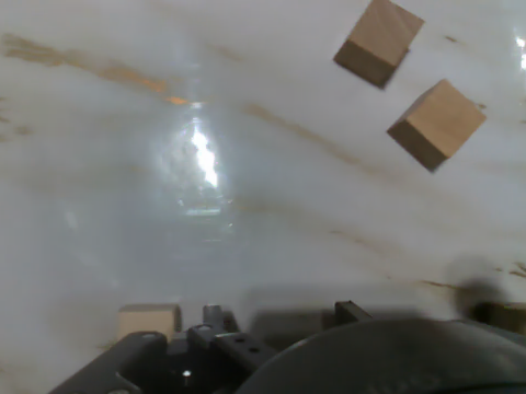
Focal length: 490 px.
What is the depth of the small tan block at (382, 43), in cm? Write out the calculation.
Physical span ≈ 2.9 cm
Edges: (355, 27), (403, 55)
Apparent span = √((403 − 355)² + (55 − 27)²) = 56 px
Depth = focal length × physical span ÷ apparent span = 490 × 2.9 ÷ 56 = 25.4 cm
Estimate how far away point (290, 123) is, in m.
0.29
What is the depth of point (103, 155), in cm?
29.1
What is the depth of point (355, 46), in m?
0.26
